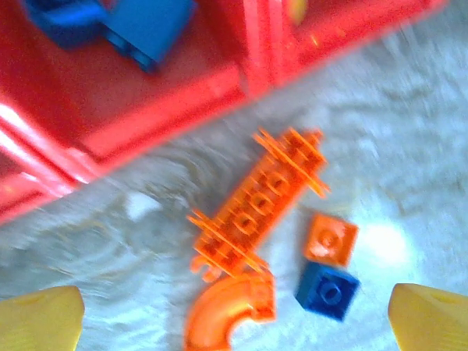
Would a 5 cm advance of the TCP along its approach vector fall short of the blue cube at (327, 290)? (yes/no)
yes
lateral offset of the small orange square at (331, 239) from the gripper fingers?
6.8 cm right
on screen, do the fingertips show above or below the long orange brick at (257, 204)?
below
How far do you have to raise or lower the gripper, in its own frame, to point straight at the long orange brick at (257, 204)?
2.2 cm down
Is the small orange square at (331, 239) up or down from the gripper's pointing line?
down
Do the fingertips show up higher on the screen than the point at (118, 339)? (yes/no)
yes
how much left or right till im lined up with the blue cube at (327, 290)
6.3 cm right
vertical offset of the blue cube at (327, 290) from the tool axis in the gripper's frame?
7.9 cm down
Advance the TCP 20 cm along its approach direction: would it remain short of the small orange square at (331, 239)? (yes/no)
no
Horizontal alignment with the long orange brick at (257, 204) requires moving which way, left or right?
right
